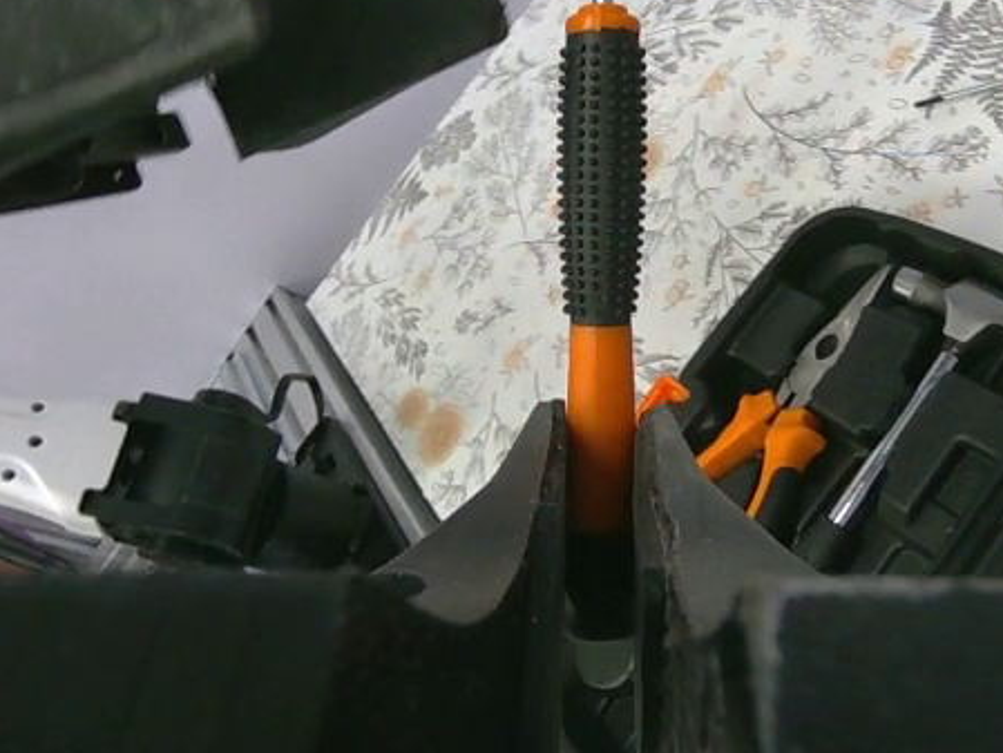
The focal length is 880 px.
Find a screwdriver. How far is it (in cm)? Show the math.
Position in the image: (604, 59)
Opposite edges: (559, 197), (642, 197)
Span in the image = 642 - 559 = 83 px
True span: about 1.2 cm
Depth = focal length * true span / span in the image = 880 * 1.2 / 83 = 12.7 cm
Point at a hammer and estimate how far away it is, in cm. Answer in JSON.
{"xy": [970, 307], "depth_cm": 32.6}
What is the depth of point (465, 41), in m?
0.180
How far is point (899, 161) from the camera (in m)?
0.408
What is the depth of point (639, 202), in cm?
12.9
